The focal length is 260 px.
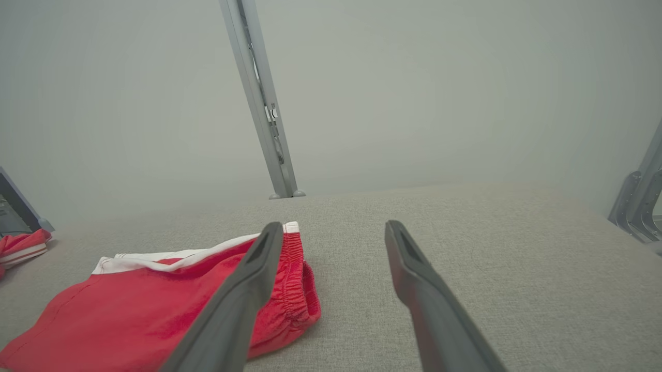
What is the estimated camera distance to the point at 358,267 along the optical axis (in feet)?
0.96

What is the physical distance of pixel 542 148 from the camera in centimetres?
64.8

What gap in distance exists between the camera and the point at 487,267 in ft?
0.90

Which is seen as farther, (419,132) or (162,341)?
(419,132)

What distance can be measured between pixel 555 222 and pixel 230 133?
73.1 cm

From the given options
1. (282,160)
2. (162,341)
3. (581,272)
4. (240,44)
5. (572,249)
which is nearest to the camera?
(162,341)

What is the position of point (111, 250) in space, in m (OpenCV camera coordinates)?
(-0.352, 0.072, 0.401)

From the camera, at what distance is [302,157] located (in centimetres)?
74.3

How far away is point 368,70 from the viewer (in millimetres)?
608

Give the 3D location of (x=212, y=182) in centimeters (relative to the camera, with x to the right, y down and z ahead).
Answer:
(-37.1, -7.2, 79.9)

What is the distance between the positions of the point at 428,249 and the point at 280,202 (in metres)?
0.28

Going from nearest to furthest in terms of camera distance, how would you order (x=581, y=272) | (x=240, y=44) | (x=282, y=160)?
(x=581, y=272), (x=240, y=44), (x=282, y=160)

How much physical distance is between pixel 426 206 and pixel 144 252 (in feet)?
1.44

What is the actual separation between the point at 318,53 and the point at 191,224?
18.76 inches

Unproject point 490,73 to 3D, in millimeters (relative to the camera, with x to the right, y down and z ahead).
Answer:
(370, -306, 579)

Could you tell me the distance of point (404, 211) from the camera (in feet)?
1.28

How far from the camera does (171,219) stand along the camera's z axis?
48.1 cm

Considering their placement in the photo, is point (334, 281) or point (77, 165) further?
point (77, 165)

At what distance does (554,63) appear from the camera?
1.803 feet

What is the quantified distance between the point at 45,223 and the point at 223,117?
92.2 cm

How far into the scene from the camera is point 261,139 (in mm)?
721

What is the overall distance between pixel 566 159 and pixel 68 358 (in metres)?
1.00
